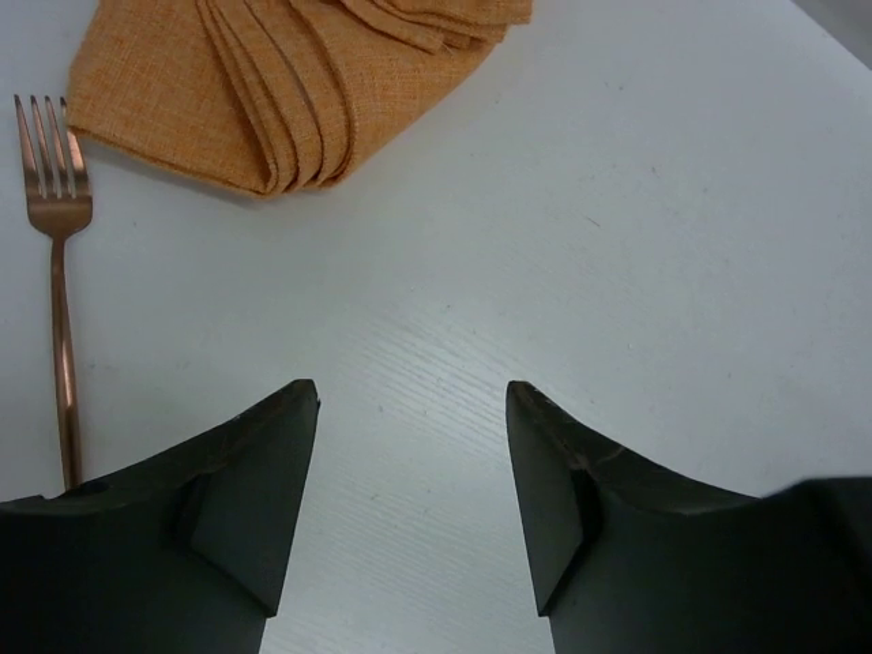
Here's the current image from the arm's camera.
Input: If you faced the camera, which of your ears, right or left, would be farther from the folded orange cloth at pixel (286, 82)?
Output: Left.
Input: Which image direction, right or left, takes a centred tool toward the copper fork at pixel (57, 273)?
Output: Left.
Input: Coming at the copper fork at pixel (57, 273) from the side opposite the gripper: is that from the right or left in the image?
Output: Left.
